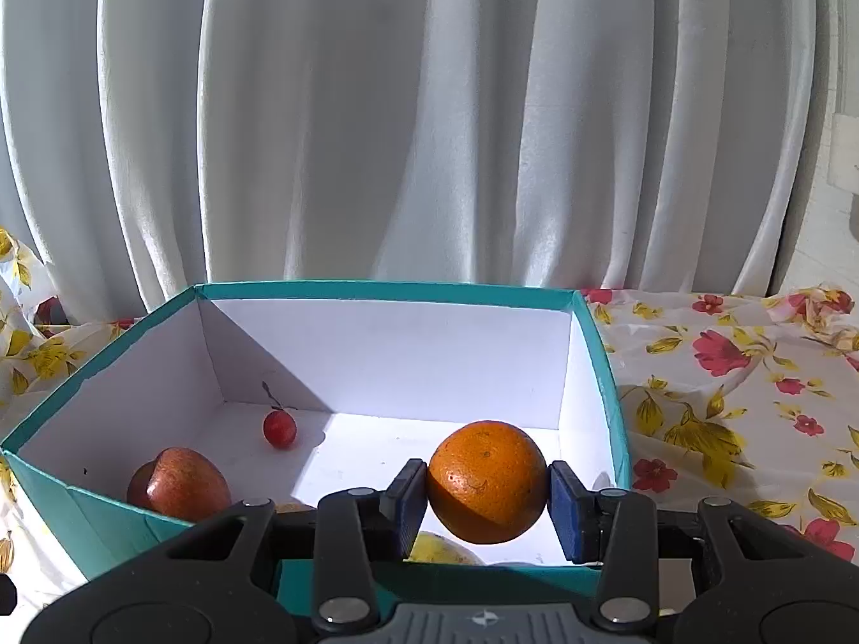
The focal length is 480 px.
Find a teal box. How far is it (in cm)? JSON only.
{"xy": [591, 339], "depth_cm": 24.9}
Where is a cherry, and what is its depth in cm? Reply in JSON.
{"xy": [279, 429], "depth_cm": 31.4}
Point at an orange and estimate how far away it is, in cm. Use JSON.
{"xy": [487, 481], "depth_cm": 12.0}
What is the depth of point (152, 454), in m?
0.273
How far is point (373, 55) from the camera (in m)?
0.398
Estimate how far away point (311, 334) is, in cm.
32.8
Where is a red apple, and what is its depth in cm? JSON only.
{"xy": [179, 484], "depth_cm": 21.4}
